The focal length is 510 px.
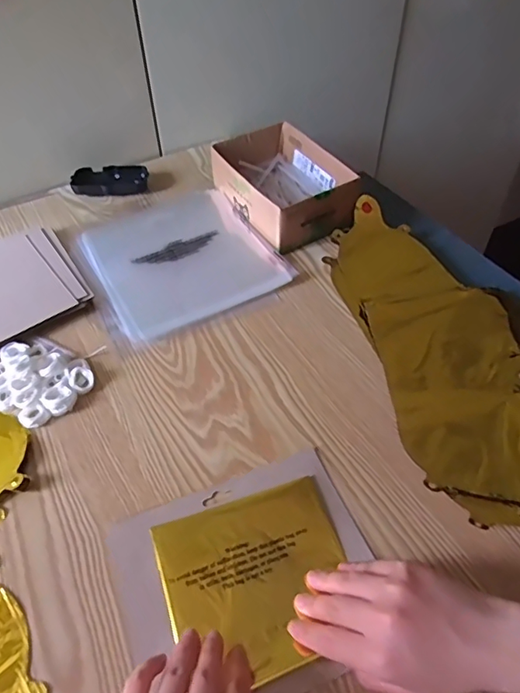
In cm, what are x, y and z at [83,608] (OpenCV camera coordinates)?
(-13.5, 20.1, 39.6)

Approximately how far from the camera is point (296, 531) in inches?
16.83

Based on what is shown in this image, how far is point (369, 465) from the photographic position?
472 millimetres

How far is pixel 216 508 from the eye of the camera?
0.44m

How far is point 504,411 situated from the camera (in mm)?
504

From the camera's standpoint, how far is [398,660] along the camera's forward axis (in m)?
0.32

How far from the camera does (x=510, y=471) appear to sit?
1.519 feet

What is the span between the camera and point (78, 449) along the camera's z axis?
0.48 m

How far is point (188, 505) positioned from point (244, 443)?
0.253ft

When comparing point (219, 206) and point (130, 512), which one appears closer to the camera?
point (130, 512)

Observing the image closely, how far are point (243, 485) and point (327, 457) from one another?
0.266 feet

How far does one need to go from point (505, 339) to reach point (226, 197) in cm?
40.4

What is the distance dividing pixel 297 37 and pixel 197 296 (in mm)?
627

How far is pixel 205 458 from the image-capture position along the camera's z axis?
47.7 centimetres

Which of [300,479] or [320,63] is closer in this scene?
[300,479]

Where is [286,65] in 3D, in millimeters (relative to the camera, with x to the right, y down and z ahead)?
(50, -544, 979)

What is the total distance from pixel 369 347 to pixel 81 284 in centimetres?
34.8

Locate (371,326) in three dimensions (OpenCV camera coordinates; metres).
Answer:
(0.123, -0.023, 0.576)

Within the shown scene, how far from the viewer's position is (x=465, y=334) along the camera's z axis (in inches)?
22.53

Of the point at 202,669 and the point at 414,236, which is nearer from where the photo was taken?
the point at 202,669

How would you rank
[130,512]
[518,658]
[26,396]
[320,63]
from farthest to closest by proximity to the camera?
1. [320,63]
2. [26,396]
3. [130,512]
4. [518,658]

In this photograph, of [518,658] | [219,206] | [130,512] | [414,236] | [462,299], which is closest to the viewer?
[518,658]

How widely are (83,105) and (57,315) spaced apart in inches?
15.02
